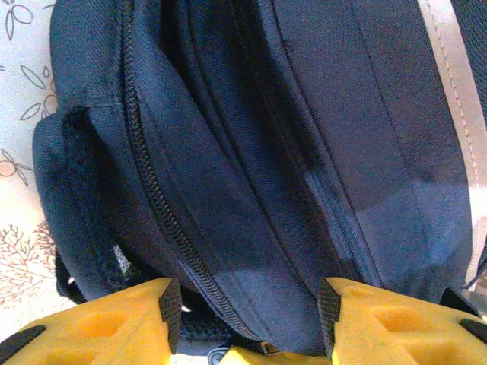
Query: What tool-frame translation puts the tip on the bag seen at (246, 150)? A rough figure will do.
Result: Left 2 millimetres / up 35 millimetres / forward 34 millimetres.
